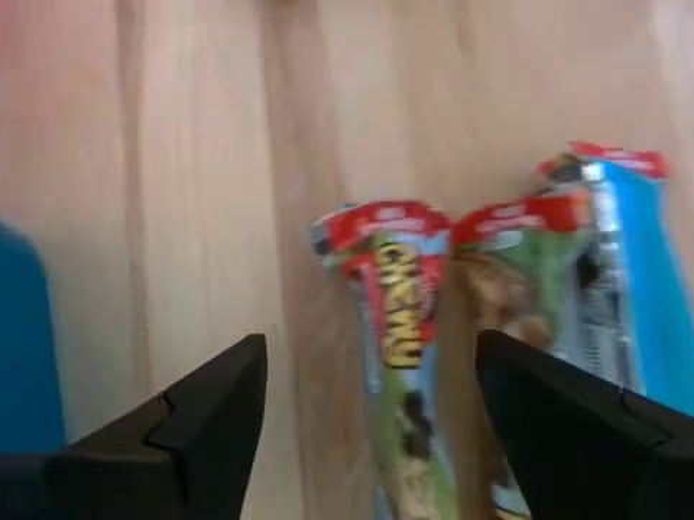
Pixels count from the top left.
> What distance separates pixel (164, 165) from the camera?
Looks like 0.151 m.
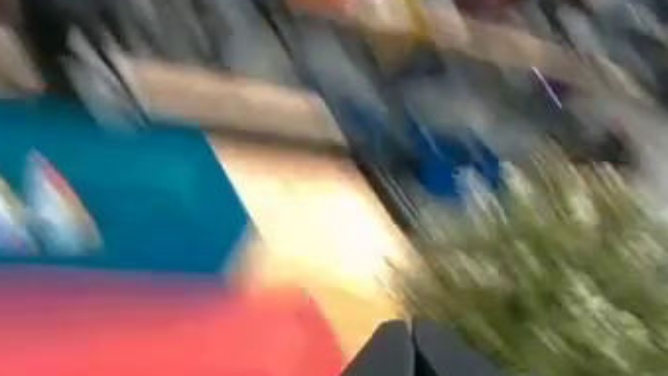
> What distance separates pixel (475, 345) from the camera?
Looks like 0.314 m.
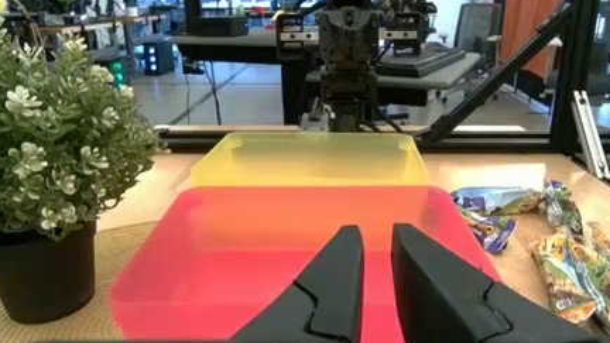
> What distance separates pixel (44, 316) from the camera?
Looks like 0.380 m.
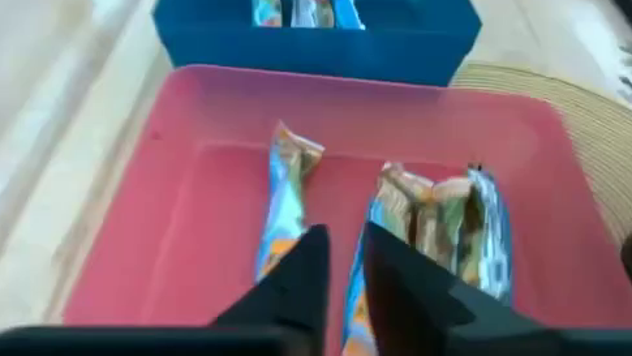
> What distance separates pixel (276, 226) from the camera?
Looks like 0.250 m.
